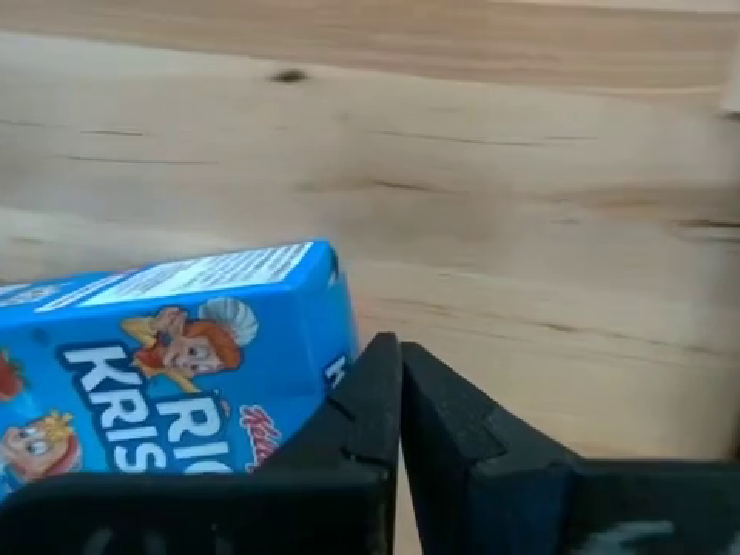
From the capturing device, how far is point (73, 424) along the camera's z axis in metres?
0.104

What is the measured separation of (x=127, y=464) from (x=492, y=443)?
0.082 metres

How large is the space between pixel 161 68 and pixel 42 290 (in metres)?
0.064

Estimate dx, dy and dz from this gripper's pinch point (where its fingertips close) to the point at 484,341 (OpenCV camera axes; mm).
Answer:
(24, -2, 22)

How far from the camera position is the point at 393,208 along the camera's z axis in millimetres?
125

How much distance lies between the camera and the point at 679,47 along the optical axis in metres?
0.112

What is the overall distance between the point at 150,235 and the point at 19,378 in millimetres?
46

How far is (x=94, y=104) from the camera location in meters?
0.123

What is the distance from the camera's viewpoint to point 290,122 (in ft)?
0.398

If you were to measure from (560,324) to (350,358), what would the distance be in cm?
5.5

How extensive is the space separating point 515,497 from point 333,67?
0.335 feet

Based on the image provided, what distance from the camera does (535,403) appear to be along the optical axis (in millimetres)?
134

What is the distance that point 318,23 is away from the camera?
0.115 m

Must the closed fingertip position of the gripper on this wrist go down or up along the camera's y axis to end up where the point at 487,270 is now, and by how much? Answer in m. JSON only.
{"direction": "up", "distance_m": 0.021}

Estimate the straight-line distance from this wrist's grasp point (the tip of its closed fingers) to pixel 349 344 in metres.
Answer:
0.015

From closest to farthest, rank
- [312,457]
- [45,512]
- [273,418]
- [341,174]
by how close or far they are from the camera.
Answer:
[45,512]
[312,457]
[273,418]
[341,174]

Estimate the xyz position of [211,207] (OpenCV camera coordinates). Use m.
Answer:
(-0.041, -0.018, 0.128)

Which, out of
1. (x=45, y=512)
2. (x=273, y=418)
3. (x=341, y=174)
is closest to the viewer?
(x=45, y=512)

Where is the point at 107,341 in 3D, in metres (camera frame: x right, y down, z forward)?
(-0.054, 0.013, 0.099)

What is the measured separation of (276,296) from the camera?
0.314 ft

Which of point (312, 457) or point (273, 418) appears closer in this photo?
point (312, 457)

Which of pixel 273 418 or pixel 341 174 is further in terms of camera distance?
pixel 341 174

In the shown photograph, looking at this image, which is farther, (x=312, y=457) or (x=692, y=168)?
(x=692, y=168)

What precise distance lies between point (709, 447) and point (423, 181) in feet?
0.339

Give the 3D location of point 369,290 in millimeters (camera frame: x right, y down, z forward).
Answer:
(0, 3, 130)

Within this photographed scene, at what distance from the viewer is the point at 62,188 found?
12.9cm

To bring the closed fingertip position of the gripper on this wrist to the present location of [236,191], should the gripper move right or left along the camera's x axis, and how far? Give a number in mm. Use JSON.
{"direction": "left", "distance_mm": 40}
